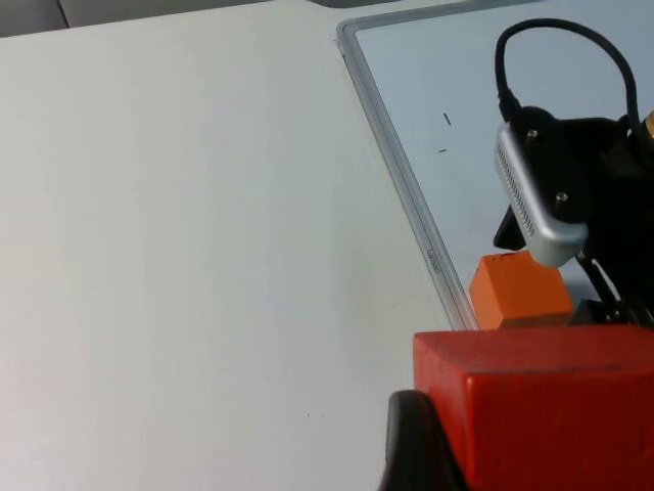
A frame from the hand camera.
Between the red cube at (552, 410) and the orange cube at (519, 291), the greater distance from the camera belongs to the orange cube.
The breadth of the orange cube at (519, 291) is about 6.9 centimetres.
